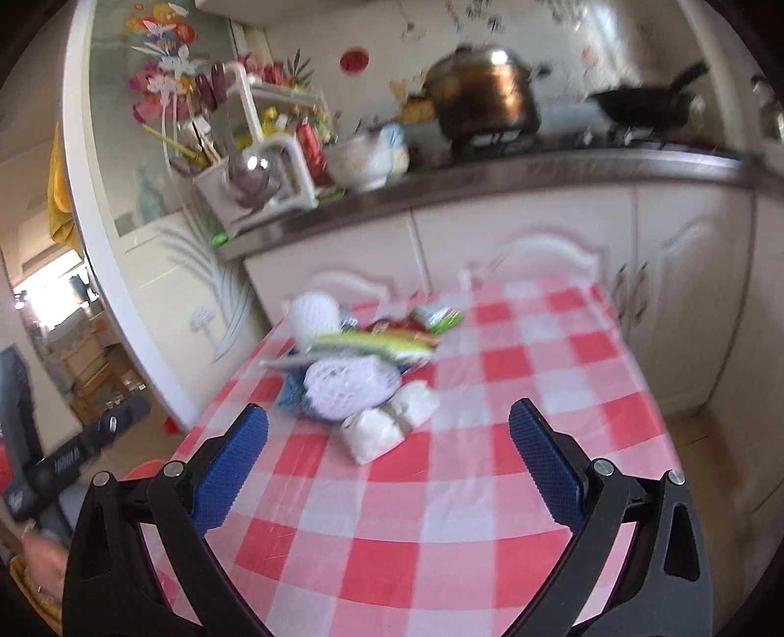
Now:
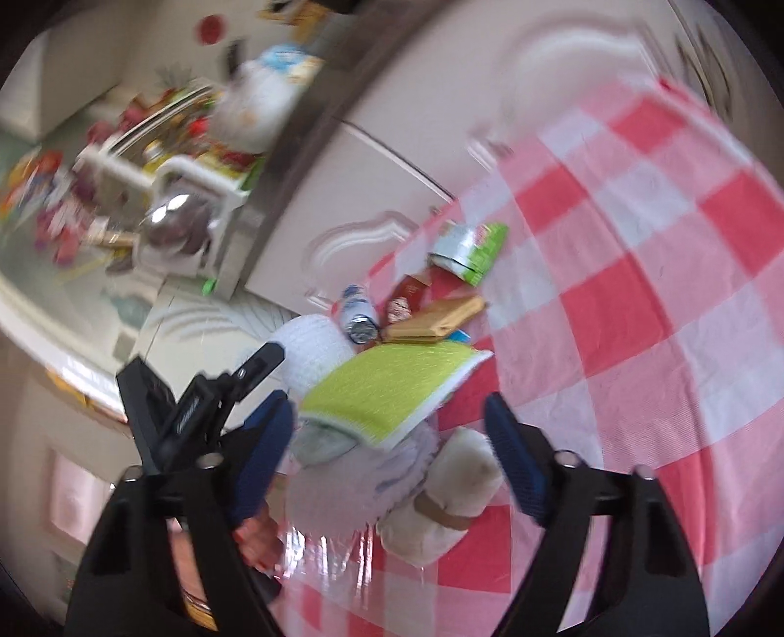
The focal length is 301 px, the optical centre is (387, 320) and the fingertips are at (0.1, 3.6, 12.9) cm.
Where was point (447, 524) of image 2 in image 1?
[399, 425]
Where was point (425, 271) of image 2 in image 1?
[404, 319]
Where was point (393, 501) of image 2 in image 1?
[365, 405]
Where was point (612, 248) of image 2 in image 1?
[513, 342]
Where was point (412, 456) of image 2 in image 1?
[384, 387]
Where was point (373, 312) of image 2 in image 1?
[357, 324]
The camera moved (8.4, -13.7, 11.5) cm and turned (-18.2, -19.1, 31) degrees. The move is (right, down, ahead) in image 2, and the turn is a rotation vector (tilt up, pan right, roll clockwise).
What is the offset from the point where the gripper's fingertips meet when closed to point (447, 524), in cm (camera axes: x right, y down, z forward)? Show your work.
Same point in image 1: (399, 425)
Lens distortion: too large to triangulate
Estimated depth ≈ 13.3 cm
Right of the camera ≈ 3.2 cm
Down from the camera ≈ 11.0 cm
From the fingertips = (right, down, depth) - fingertips = (3.2, 11.0, 13.3) - (0.1, 3.6, 12.9) = (3.1, 7.4, 0.4) cm
Would the fingertips close on that exact spot? no
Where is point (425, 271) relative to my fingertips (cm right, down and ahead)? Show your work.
Same point in image 1: (404, 319)
Lens distortion: small
Without the rotation = (404, 319) rotated by (18.2, 19.1, -31) degrees = (479, 180)
Parallax in y = 180 - 271 = -91 px
Pixels from centre = 180 - 320 = -140 px
Depth = (focal length * move down - pixels from centre * move ahead) / parallax = (301 * (-13.7) - (-140) * 11.5) / (-91) = (-4123.7 - (-1610)) / (-91) = -2513.7 / (-91) = 27.6 cm
Right of the camera = (x - centre x) * depth / focal length = (425 - 387) * 27.6 / 301 = 3.5 cm
Down from the camera = (y - centre y) * depth / focal length = (271 - 320) * 27.6 / 301 = -4.5 cm
From the fingertips = (right, down, depth) - fingertips = (3.5, -4.5, 27.6) - (0.1, 3.6, 12.9) = (3.4, -8.1, 14.7) cm
Would the fingertips close on that exact spot? no
